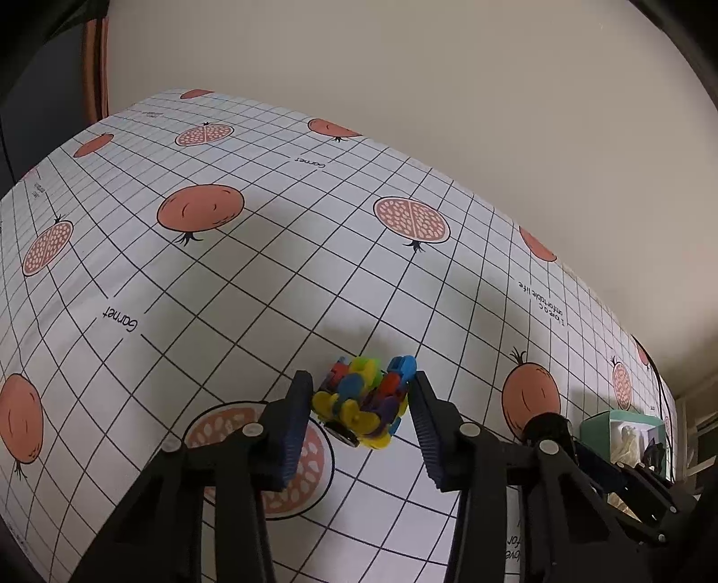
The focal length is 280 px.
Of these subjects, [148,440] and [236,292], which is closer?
[148,440]

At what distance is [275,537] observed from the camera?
0.289 feet

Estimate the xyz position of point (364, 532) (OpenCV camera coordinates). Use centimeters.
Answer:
(0.3, 10.6, 9.9)

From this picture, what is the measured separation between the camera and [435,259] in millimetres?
206

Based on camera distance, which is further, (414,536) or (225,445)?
(414,536)

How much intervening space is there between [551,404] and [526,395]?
0.102 ft

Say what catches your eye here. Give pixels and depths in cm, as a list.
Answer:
- grid-printed pomegranate tablecloth (252, 286): 15.2 cm

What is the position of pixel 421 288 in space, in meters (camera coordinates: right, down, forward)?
(0.044, -0.014, 0.186)

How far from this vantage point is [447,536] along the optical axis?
0.339ft

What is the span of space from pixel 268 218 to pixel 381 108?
0.236 metres

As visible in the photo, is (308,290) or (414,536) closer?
(414,536)

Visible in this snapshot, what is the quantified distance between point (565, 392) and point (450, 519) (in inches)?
5.77

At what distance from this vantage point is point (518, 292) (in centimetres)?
21.7

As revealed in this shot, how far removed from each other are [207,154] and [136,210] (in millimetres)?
96

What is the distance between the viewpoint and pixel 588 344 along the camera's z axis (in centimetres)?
21.5

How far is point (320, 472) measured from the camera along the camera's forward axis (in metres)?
0.111

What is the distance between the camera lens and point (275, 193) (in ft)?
0.656

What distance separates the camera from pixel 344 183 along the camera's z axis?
229mm
